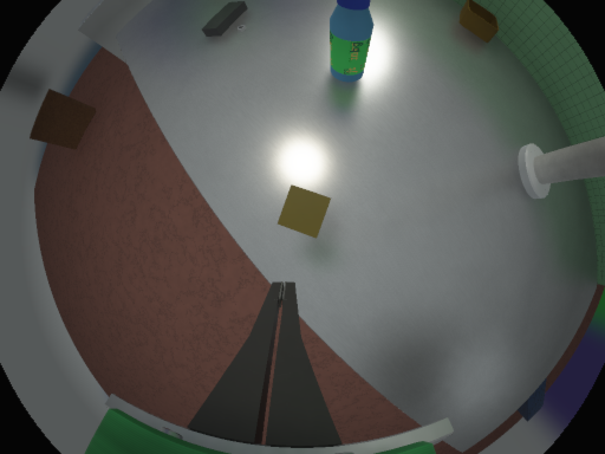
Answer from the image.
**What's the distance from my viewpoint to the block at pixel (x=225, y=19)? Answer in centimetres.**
The depth at the block at pixel (x=225, y=19) is 20.8 centimetres.

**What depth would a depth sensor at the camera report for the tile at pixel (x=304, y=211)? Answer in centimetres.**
From the lens, the tile at pixel (x=304, y=211) is about 22.0 centimetres away.

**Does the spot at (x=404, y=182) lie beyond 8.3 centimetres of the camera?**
Yes

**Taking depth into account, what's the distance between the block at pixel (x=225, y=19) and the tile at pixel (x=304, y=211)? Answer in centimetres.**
In the real scene, the block at pixel (x=225, y=19) and the tile at pixel (x=304, y=211) are separated by 36.8 centimetres, point to point.

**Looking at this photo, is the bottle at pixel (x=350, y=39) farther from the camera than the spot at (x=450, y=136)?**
No

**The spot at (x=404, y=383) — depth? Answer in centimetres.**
The spot at (x=404, y=383) appears at a camera distance of 21.2 centimetres.

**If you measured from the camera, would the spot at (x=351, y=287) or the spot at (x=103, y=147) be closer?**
Of the two, the spot at (x=351, y=287) and the spot at (x=103, y=147), the one nearest the camera is the spot at (x=351, y=287).

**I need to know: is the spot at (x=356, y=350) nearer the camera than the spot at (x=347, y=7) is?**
No

